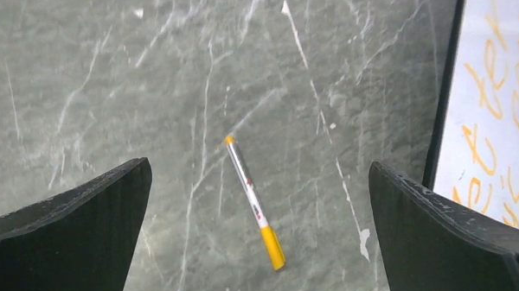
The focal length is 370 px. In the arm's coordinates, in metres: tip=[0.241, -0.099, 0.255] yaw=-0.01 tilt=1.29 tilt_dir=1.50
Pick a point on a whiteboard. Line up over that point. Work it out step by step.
Whiteboard: at (493, 153)
Spot straight below the gripper: (211, 234)
Offset right in the picture ≈ 0.216 m
Offset up in the picture ≈ 0.058 m
Picture right, in the arm's axes = (cos(yaw), sin(yaw)) = (cos(-0.01), sin(-0.01)) = (1.000, -0.010)
Picture up, in the arm's axes = (-sin(yaw), cos(yaw)) = (0.010, 1.000)
Move = offset right × picture right + offset up × picture up = 0.216 × (1.000, -0.010) + 0.058 × (0.010, 1.000) = (0.217, 0.056) m
New position = tip + move = (0.241, -0.099) + (0.217, 0.056) = (0.458, -0.043) m
Distance to move = √(0.217² + 0.056²) = 0.224 m
Lined up before moving (within 0.02 m)? 0.224 ≥ 0.02, so no
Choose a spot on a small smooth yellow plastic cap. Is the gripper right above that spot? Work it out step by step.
Small smooth yellow plastic cap: at (266, 232)
Spot straight below the gripper: (211, 234)
Offset right in the picture ≈ 0.055 m
Offset up in the picture ≈ 0.004 m
Picture right, in the arm's axes = (cos(yaw), sin(yaw)) = (cos(-0.01), sin(-0.01)) = (1.000, -0.010)
Picture up, in the arm's axes = (-sin(yaw), cos(yaw)) = (0.010, 1.000)
Move = offset right × picture right + offset up × picture up = 0.055 × (1.000, -0.010) + 0.004 × (0.010, 1.000) = (0.055, 0.003) m
New position = tip + move = (0.241, -0.099) + (0.055, 0.003) = (0.296, -0.096) m
Distance to move = √(0.055² + 0.003²) = 0.055 m
Lined up (within 0.02 m)? 0.055 ≥ 0.02, so no
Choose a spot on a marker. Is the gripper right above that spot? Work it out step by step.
Marker: at (236, 156)
Spot straight below the gripper: (211, 234)
Offset right in the picture ≈ 0.020 m
Offset up in the picture ≈ 0.080 m
Picture right, in the arm's axes = (cos(yaw), sin(yaw)) = (cos(-0.01), sin(-0.01)) = (1.000, -0.010)
Picture up, in the arm's axes = (-sin(yaw), cos(yaw)) = (0.010, 1.000)
Move = offset right × picture right + offset up × picture up = 0.020 × (1.000, -0.010) + 0.080 × (0.010, 1.000) = (0.021, 0.080) m
New position = tip + move = (0.241, -0.099) + (0.021, 0.080) = (0.262, -0.019) m
Distance to move = √(0.021² + 0.080²) = 0.083 m
Lined up (within 0.02 m)? 0.083 ≥ 0.02, so no
